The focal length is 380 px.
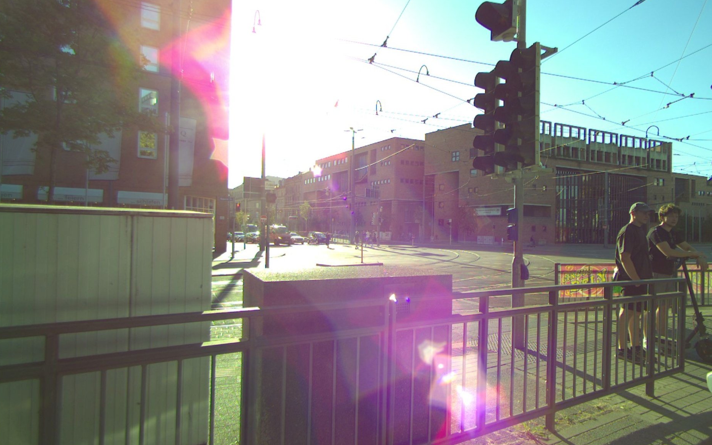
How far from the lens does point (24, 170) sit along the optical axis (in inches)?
716

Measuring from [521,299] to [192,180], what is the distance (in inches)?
936

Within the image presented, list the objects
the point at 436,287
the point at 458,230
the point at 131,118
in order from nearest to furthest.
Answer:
the point at 436,287 → the point at 131,118 → the point at 458,230

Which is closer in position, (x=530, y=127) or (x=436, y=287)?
(x=530, y=127)

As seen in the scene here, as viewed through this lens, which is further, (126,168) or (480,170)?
(126,168)

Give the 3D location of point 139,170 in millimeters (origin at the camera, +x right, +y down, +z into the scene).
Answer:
(-14193, -3227, 24909)

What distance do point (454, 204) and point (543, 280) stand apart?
62.1 m

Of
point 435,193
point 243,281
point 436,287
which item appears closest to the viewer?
point 436,287

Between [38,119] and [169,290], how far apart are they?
6.62 meters

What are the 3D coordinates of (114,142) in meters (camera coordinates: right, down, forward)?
(-12.74, -4.07, 20.09)

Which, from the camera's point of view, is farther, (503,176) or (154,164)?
(154,164)

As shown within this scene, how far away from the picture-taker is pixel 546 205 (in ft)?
210

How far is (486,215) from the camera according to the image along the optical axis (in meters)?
65.6

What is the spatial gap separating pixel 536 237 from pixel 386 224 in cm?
2833

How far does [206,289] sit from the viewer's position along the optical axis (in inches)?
377

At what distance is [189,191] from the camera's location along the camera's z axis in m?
26.4

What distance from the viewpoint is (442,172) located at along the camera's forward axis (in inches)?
2894

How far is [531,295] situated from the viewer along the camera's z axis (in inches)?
369

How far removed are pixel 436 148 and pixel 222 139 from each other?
54269 millimetres

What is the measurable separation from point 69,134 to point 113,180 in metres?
15.5

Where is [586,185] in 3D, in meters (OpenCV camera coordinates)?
(39.38, -6.02, 64.02)

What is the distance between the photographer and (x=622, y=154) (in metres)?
71.1

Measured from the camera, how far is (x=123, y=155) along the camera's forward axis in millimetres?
24510
